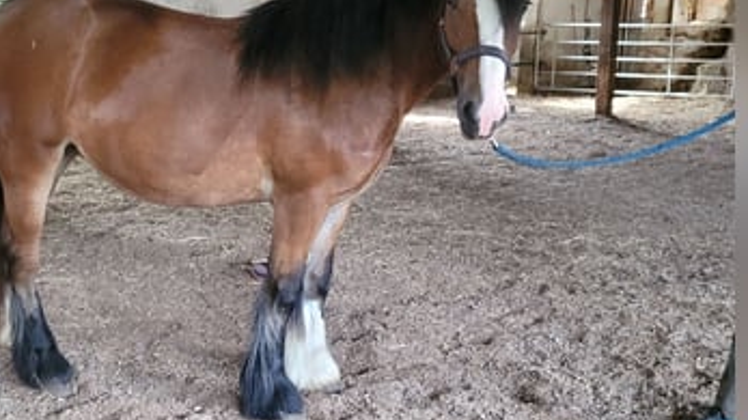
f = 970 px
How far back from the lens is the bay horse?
3.00 meters

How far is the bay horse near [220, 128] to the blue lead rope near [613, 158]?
1.28 meters

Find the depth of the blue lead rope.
3.13 meters

